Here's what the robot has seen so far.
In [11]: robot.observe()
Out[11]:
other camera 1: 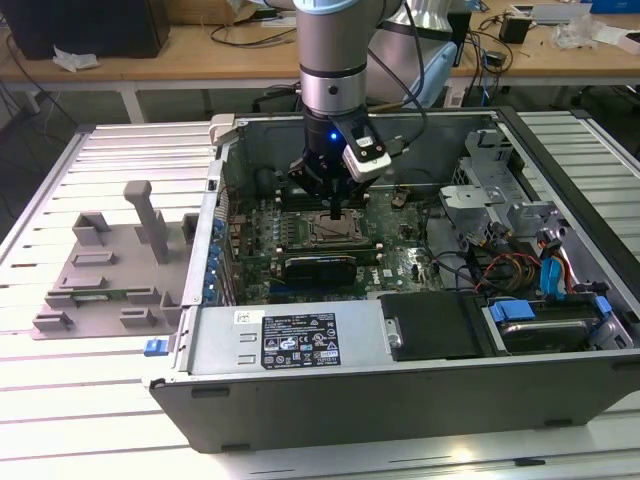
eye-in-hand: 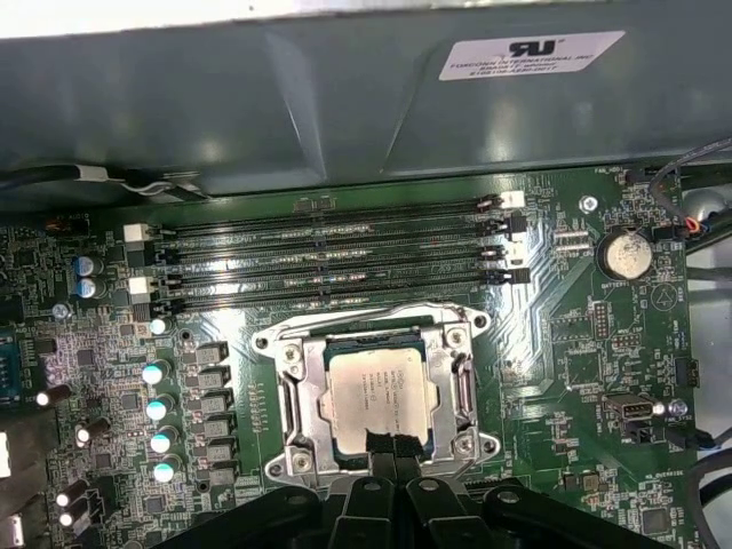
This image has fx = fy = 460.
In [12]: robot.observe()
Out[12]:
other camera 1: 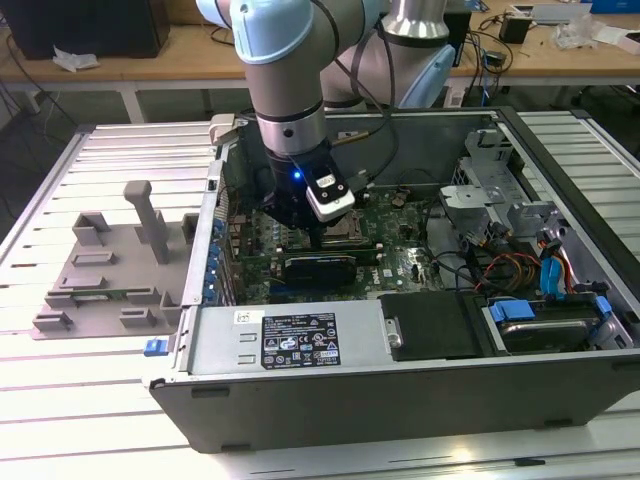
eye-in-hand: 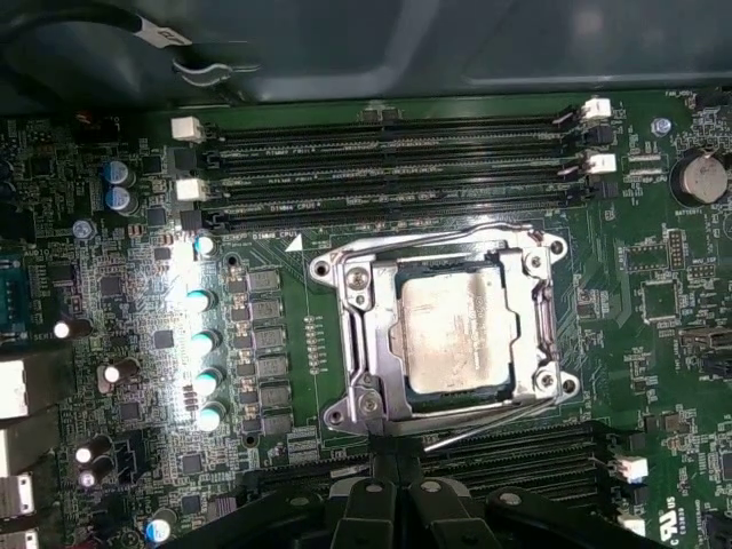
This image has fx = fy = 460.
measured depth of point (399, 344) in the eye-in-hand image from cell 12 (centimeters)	16.9
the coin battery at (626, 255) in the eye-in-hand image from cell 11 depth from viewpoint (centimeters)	19.5
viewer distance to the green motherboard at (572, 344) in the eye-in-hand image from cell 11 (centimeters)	20.2
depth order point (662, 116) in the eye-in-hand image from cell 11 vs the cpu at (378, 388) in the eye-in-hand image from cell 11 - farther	cpu at (378, 388) in the eye-in-hand image from cell 11
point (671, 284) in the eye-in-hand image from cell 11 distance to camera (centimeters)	20.3
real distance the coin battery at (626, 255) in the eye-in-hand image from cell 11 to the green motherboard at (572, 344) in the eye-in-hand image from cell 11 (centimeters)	4.5
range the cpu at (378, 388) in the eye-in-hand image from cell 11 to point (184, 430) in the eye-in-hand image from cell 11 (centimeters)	8.6
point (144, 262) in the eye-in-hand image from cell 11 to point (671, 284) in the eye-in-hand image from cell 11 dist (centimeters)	22.6
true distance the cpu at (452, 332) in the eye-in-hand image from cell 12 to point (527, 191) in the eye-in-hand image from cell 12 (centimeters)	6.5
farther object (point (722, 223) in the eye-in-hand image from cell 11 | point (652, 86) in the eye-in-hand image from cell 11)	point (722, 223) in the eye-in-hand image from cell 11
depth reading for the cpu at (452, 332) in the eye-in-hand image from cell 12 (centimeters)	17.0
